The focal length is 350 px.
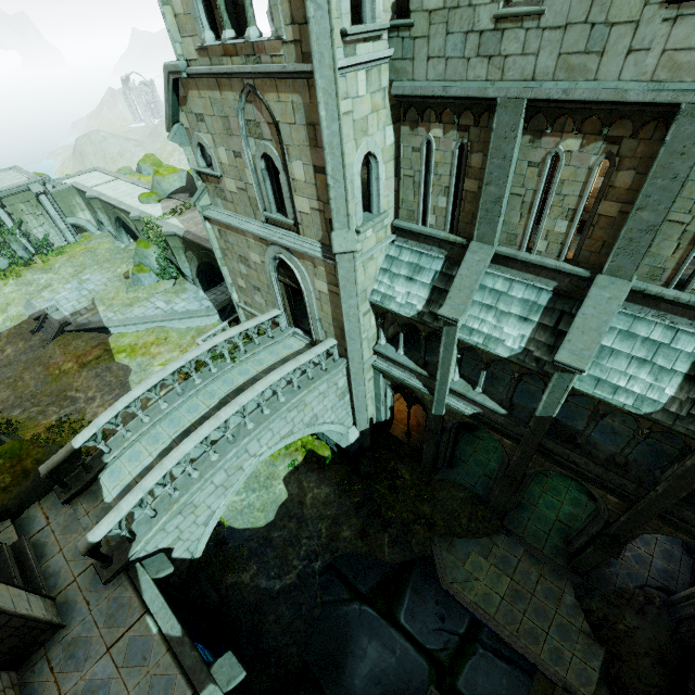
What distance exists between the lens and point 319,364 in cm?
1370

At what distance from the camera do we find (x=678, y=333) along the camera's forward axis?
7871mm

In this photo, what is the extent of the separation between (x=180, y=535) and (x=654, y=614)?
15984 mm

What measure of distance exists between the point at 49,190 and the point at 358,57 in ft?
130

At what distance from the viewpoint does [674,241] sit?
23.6 ft

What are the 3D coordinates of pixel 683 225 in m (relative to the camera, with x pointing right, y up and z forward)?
(6.73, 2.45, 6.96)

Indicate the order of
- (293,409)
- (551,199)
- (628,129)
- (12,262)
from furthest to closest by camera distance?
(12,262), (293,409), (551,199), (628,129)

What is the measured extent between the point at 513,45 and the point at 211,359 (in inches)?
470

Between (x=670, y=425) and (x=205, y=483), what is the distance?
1186 cm

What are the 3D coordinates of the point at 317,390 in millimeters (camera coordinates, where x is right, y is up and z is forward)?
(-1098, -1577, 12773)

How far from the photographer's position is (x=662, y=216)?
6.90 meters

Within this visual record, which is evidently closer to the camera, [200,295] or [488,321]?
[488,321]

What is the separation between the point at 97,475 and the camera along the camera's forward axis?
1072cm

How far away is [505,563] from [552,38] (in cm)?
1609

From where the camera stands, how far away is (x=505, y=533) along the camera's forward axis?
565 inches

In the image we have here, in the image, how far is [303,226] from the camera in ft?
35.7

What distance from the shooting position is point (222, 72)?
9172 mm

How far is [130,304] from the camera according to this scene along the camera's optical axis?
88.0ft

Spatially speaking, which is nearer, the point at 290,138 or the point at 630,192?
the point at 630,192

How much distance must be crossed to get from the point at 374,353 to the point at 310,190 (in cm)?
696

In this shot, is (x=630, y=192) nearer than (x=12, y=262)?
Yes

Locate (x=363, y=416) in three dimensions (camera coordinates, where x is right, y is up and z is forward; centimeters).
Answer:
(70, -307, 1546)

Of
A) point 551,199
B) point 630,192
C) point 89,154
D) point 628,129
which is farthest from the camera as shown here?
point 89,154
